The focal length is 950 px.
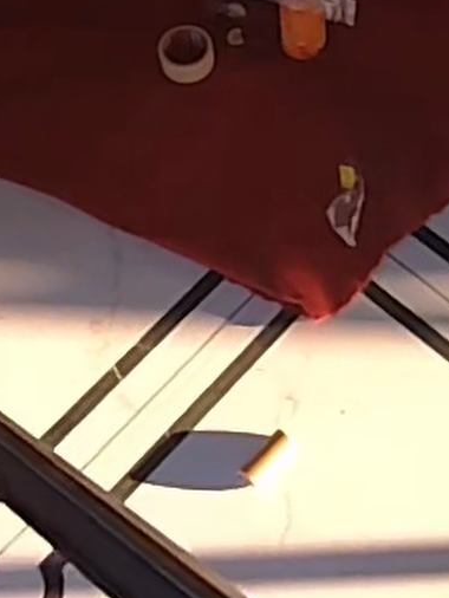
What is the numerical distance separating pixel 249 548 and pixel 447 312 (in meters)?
0.465

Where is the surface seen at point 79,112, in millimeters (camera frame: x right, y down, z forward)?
(-258, -331, 1687)

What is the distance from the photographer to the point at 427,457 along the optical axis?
1.461 m

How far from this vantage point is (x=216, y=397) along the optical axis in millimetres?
1485

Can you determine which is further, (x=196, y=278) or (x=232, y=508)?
(x=196, y=278)

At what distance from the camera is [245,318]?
5.004 feet

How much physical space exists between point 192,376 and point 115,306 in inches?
7.21

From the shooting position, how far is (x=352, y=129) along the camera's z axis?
1614mm

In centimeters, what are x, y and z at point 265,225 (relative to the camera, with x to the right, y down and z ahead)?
(6.8, -12.3, 158.0)

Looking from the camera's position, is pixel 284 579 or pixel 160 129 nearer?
pixel 284 579

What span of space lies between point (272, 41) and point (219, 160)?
252 mm

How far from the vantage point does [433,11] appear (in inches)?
64.50

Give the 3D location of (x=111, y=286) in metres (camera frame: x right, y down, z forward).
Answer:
(-0.183, -0.023, 1.585)

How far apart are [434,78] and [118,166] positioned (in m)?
0.570

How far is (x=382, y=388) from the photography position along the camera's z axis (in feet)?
4.897

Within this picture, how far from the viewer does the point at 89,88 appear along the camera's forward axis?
66.84 inches

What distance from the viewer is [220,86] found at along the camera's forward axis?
1693 millimetres

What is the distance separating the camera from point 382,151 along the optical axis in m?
1.596

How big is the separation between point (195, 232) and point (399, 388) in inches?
16.38

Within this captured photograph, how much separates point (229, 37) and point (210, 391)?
0.658 m
